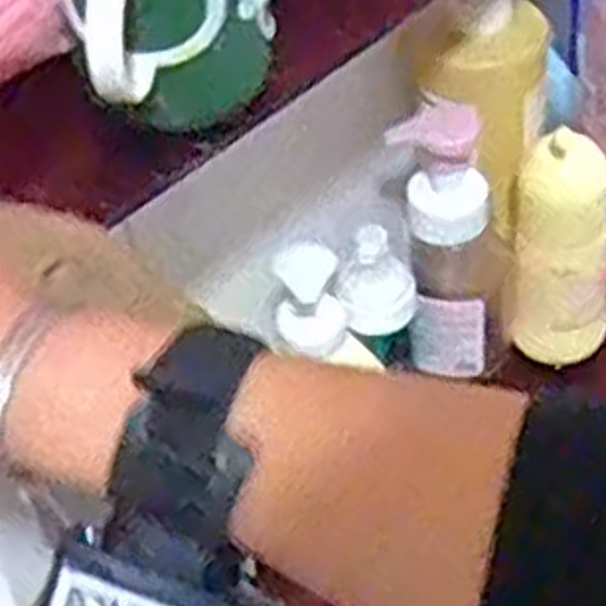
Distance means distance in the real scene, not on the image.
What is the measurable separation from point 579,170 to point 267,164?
0.573 feet

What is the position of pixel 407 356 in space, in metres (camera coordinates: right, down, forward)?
(0.064, 0.032, 0.754)

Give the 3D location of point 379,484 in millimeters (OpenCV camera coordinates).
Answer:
(21, 50, 339)

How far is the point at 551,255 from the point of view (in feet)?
2.398

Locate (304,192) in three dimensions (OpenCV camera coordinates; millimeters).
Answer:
(2, -59, 679)

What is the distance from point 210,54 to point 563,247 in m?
0.320

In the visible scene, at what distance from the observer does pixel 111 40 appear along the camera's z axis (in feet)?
1.409

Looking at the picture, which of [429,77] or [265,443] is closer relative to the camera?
[265,443]

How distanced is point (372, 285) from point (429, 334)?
0.061 m

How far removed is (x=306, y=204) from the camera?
26.51 inches

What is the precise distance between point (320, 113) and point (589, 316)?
0.216 m

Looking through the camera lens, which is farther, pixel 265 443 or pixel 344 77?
pixel 344 77

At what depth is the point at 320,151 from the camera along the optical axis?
692mm

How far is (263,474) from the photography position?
333 mm

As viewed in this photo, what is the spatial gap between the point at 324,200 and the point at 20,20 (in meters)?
0.226

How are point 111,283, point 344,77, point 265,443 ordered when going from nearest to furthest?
point 265,443
point 111,283
point 344,77

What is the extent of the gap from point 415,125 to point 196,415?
392mm

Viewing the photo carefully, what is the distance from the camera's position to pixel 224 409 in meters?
0.332

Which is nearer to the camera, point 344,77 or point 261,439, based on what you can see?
point 261,439

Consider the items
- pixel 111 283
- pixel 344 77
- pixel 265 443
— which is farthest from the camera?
pixel 344 77

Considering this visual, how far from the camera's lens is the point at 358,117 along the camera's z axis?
69.1 cm

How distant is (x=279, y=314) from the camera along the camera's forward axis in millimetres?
649

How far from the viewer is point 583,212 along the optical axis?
714mm
